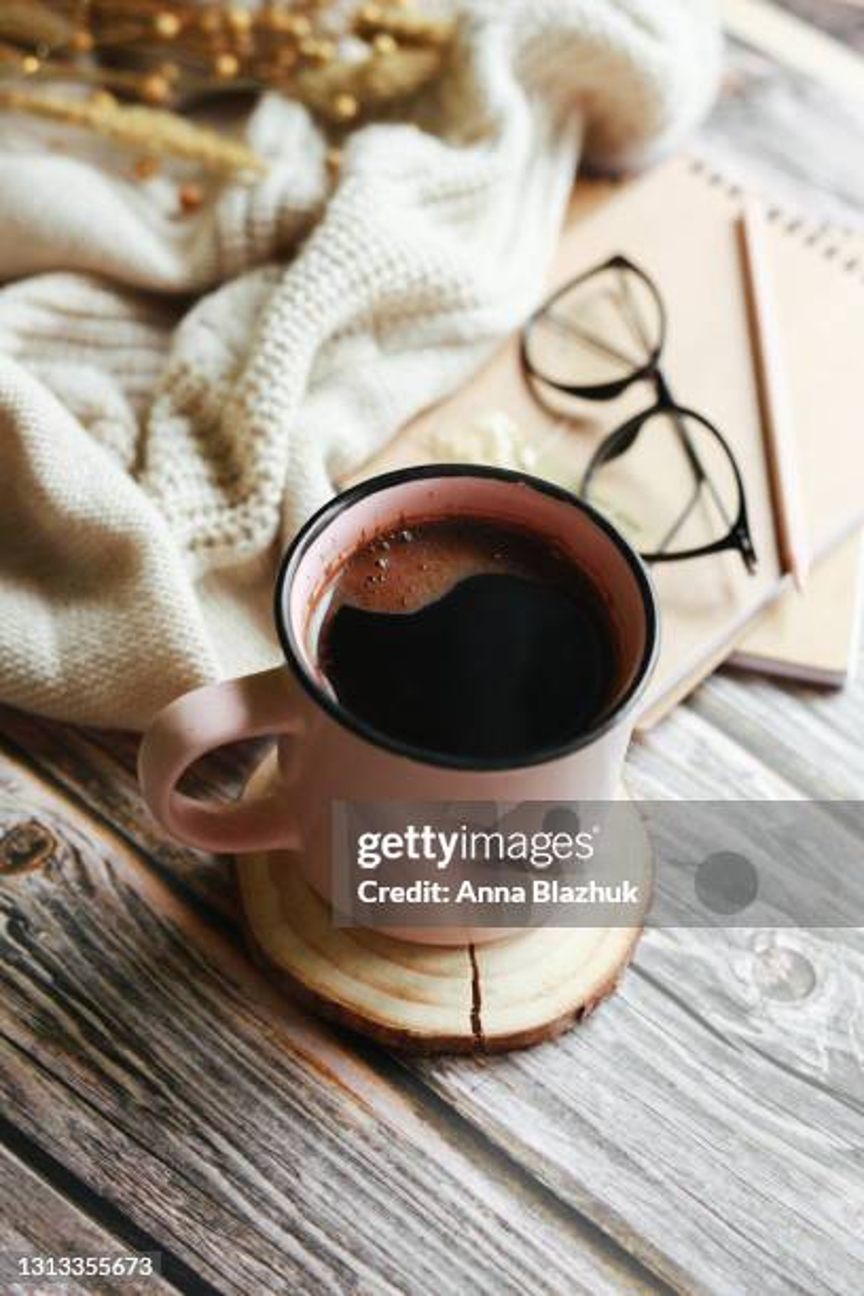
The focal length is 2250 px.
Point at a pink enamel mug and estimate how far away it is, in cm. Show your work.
Pixel: (371, 752)
Edge pixels: (164, 824), (625, 545)
Apparent size = sqrt((625 - 164)**2 + (824 - 545)**2) = 539 px
True size ~ 12.7 cm
Depth = focal length * true size / apparent size = 2250 * 12.7 / 539 = 53.0 cm
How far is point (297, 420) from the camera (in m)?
0.642
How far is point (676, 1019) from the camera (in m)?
0.567
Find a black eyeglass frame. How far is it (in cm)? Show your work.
Pixel: (638, 420)
Edge pixels: (566, 284), (748, 568)
Apparent size = sqrt((748 - 566)**2 + (568 - 284)**2) = 337 px
True size ~ 10.1 cm
Depth = focal length * true size / apparent size = 2250 * 10.1 / 337 = 67.4 cm
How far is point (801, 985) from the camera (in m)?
0.576
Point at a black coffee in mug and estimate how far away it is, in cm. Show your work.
Pixel: (469, 640)
Edge pixels: (322, 608), (619, 672)
Apparent size = sqrt((619 - 322)**2 + (672 - 608)**2) = 304 px
True size ~ 7.4 cm
Depth = focal length * true size / apparent size = 2250 * 7.4 / 304 = 54.8 cm
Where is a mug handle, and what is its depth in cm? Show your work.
Pixel: (206, 735)
Edge pixels: (204, 850), (234, 680)
Apparent size = sqrt((234 - 204)**2 + (850 - 680)**2) = 173 px
True size ~ 4.0 cm
Depth = focal length * true size / apparent size = 2250 * 4.0 / 173 = 52.0 cm
